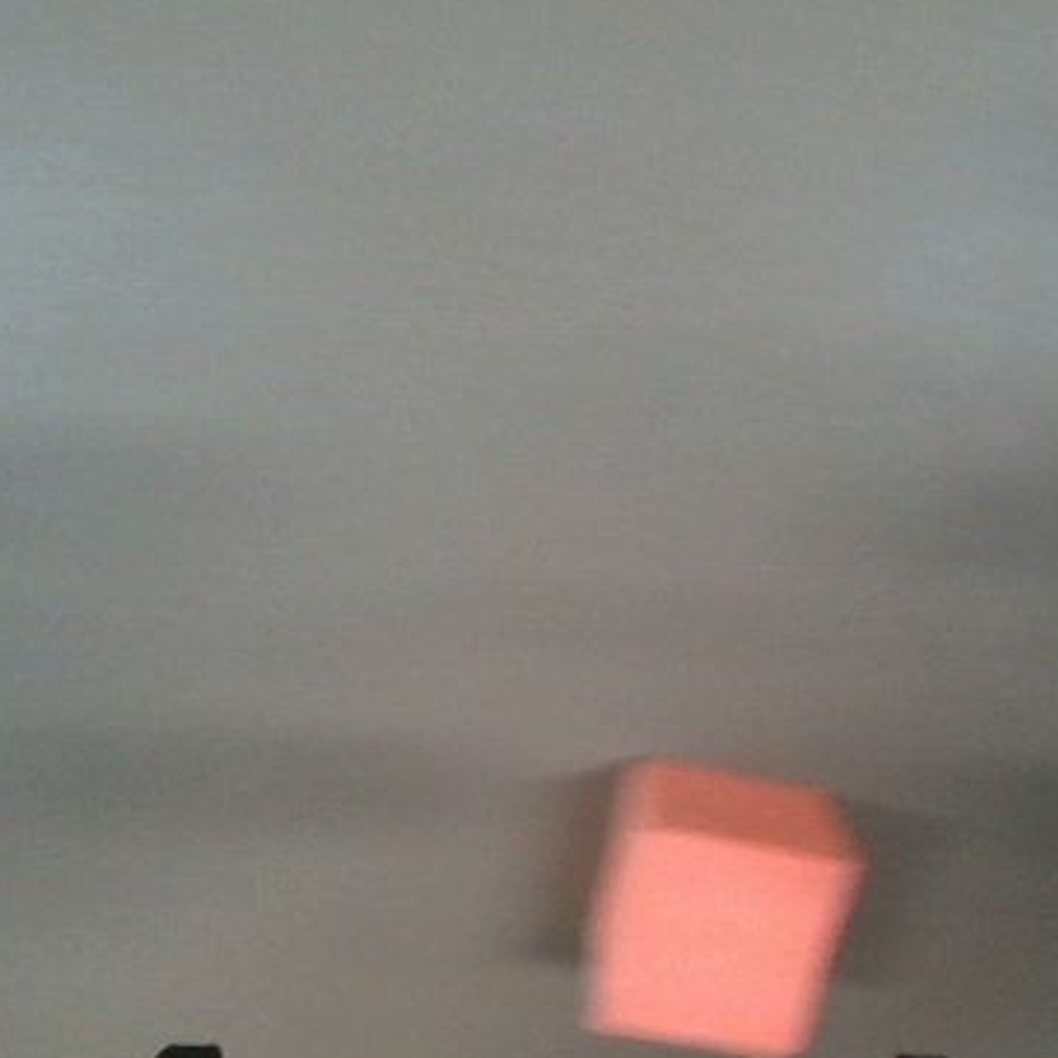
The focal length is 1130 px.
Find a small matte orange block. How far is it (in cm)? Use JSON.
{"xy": [727, 884], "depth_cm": 31.3}
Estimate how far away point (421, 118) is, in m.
0.310
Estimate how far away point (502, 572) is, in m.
0.344
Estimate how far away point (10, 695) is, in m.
0.351
